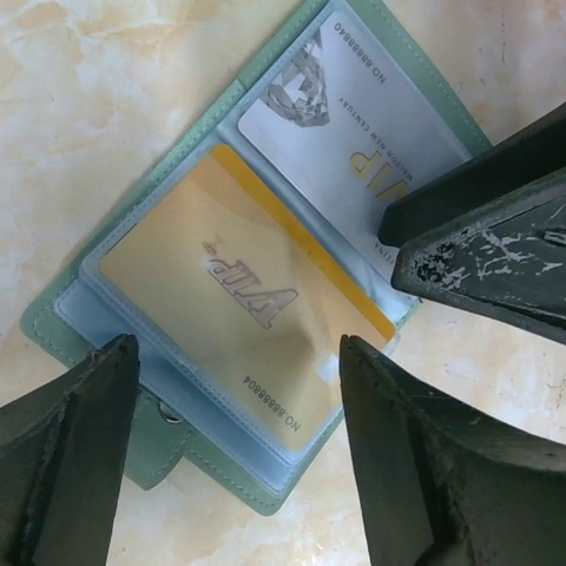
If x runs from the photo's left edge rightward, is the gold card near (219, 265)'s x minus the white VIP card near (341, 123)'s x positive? no
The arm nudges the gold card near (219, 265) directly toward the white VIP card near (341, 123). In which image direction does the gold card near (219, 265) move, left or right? right
